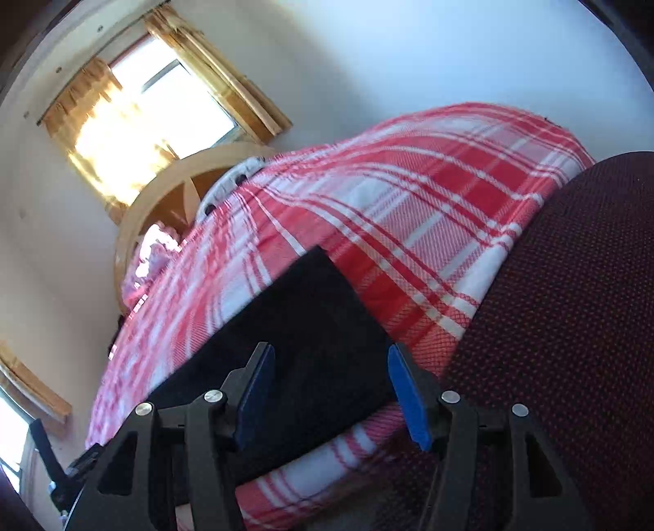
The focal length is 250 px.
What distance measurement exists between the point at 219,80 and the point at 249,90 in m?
0.269

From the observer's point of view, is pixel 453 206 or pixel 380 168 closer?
pixel 453 206

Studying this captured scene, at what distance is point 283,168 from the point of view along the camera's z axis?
0.867 m

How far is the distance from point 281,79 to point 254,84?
0.696ft

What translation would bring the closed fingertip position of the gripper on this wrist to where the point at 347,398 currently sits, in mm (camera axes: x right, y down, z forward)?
(10, 30, 4)

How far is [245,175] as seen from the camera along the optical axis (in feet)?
4.307

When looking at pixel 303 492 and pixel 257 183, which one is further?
pixel 257 183

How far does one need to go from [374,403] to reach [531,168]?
0.733ft

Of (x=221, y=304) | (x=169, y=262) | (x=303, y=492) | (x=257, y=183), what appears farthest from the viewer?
(x=169, y=262)

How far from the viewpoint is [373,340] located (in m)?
0.139

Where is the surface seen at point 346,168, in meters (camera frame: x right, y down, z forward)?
(0.025, -0.158, 0.326)

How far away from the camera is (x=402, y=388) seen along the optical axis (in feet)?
0.298

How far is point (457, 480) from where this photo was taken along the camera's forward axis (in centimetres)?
4.0

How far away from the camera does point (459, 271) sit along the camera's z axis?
0.145 m

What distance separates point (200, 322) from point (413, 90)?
1.463 m

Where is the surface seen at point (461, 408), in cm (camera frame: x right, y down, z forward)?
(4.3, 4.1, 6.5)

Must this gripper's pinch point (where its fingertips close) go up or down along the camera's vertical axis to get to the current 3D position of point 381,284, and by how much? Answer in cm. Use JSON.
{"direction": "up", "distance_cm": 3.5}

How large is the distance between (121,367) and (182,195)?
4.550 ft

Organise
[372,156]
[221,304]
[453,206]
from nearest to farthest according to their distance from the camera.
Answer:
[453,206] → [221,304] → [372,156]

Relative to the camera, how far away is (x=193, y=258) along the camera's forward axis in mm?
775

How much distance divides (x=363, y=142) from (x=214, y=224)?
76.1 cm

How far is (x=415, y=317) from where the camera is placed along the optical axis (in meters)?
0.147

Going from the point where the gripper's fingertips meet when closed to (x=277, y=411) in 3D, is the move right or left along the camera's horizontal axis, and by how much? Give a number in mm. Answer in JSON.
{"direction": "left", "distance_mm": 32}

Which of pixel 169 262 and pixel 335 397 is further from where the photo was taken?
pixel 169 262

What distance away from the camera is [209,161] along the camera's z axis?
1500 mm

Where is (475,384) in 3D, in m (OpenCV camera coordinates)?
(0.072, 0.050, 0.101)

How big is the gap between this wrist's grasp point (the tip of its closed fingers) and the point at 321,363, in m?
0.018
